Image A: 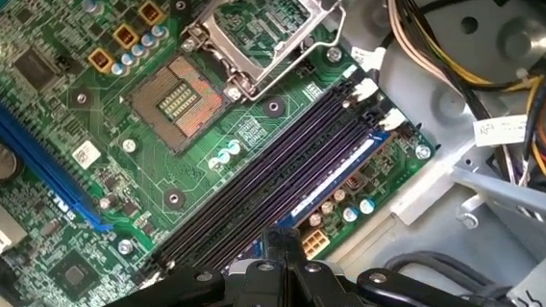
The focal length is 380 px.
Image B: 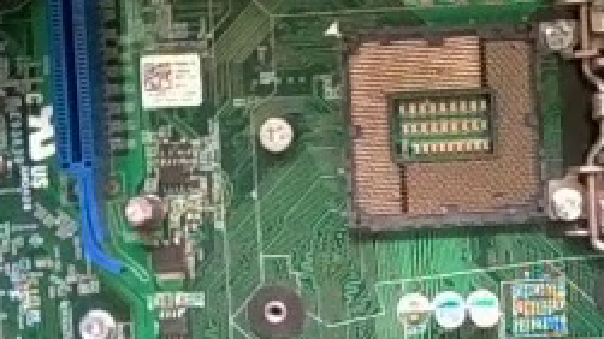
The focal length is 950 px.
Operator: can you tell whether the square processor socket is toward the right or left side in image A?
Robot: left
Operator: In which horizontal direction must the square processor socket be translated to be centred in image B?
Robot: left
